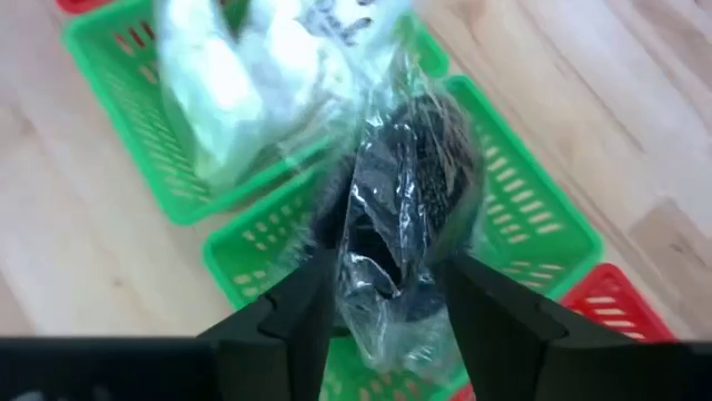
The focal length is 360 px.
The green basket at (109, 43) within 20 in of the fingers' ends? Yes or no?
Yes.
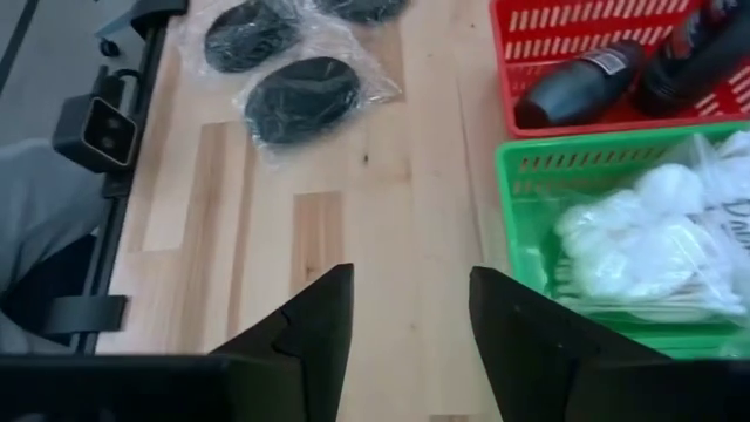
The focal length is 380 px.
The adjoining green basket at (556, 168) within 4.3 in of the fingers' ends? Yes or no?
No.
